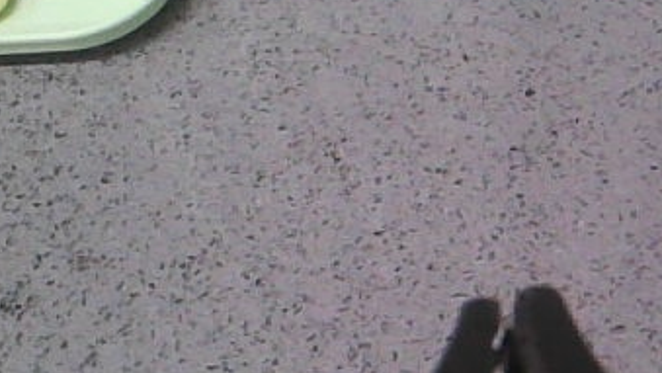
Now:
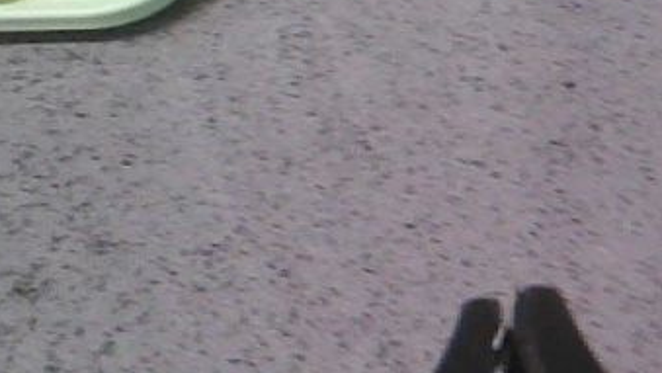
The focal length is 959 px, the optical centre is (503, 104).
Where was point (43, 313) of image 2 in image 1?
[29, 328]
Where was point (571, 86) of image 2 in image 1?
[531, 94]
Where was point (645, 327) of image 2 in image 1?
[599, 322]
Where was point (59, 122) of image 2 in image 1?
[39, 142]
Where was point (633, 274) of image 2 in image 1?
[588, 273]
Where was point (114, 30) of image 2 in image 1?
[90, 50]
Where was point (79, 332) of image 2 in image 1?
[64, 345]
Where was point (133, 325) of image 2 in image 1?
[115, 336]
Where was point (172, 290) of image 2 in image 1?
[152, 301]
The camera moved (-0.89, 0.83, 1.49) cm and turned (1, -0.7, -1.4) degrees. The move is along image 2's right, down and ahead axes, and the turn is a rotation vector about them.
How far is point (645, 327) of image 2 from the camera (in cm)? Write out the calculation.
Match in image 1: (599, 322)
Lens distortion: small
With the camera's turn undone = (599, 322) rotated by (-1, 0.7, 1.4) degrees = (606, 342)
Shift in x = 606 - 645 = -39 px
Pixels from centre = 606 - 503 = 103 px
Depth = (focal length × move right - pixels from centre × move ahead) / shift = (959 × (-0.89) - 103 × 1.49) / (-39) = (-853.51 - 153.47) / (-39) = -1006.98 / (-39) = 25.8 cm
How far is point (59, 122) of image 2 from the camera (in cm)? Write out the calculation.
Match in image 1: (39, 142)
Lens distortion: small
With the camera's turn undone = (39, 142) rotated by (-1, 0.7, 1.4) degrees = (52, 147)
Shift in y = 147 - 122 = 25 px
Pixels from centre = 147 - 104 = 43 px
Depth = (focal length × move down - pixels from centre × move ahead) / shift = (959 × 0.83 - 43 × 1.49) / 25 = (795.97 - 64.07) / 25 = 731.9 / 25 = 29.3 cm
